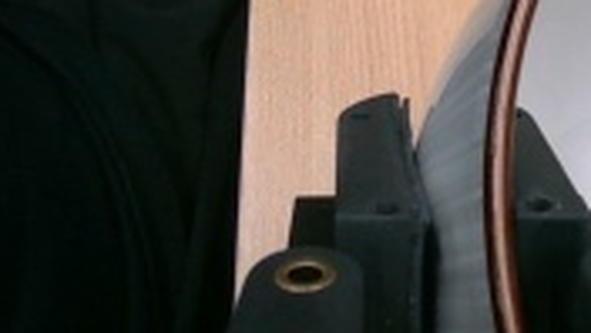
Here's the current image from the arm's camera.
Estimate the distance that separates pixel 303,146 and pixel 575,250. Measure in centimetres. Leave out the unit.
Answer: 16.1
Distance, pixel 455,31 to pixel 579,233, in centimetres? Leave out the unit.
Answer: 18.1
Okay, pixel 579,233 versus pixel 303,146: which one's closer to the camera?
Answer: pixel 579,233
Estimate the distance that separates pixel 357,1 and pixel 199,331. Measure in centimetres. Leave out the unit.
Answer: 12.2
